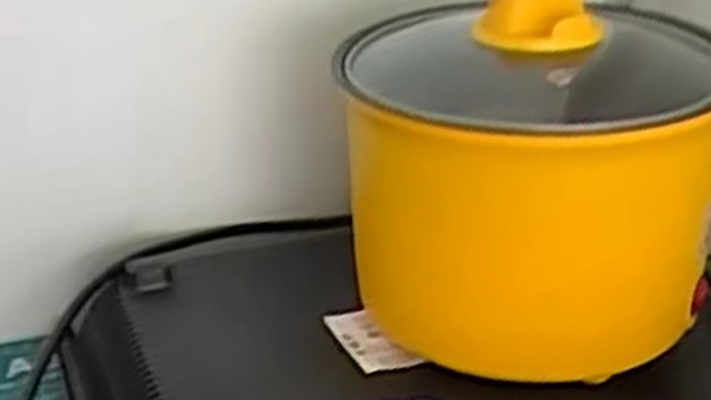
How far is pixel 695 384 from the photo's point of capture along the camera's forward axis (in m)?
0.503

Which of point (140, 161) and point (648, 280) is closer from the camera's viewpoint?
point (648, 280)

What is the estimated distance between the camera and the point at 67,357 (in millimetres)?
579

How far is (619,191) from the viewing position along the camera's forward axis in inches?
17.85

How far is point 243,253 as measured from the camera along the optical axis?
0.621 metres

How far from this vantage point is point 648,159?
17.61 inches

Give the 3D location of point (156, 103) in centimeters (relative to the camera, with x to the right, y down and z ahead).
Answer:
(-9.4, -4.5, 54.7)

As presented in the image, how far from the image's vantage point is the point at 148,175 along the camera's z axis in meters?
0.590

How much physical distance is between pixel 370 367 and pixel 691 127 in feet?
0.570

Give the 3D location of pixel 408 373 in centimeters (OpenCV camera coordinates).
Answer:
(2.3, 7.7, 51.6)

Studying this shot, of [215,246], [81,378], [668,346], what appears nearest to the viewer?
[668,346]

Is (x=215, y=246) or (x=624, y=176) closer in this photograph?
(x=624, y=176)

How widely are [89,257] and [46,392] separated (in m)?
0.091

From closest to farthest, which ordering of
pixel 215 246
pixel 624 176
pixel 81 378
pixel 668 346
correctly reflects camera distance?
pixel 624 176 < pixel 668 346 < pixel 81 378 < pixel 215 246

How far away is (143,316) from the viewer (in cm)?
56.4

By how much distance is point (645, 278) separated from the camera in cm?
48.8

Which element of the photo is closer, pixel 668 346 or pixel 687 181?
pixel 687 181

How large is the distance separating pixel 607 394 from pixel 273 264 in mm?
184

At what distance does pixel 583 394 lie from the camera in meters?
0.493

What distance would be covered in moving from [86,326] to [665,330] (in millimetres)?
280

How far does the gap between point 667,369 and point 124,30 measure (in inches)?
10.72

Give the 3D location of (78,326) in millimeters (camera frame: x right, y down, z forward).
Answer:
(-141, 64, 589)

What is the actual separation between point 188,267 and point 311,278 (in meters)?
0.070
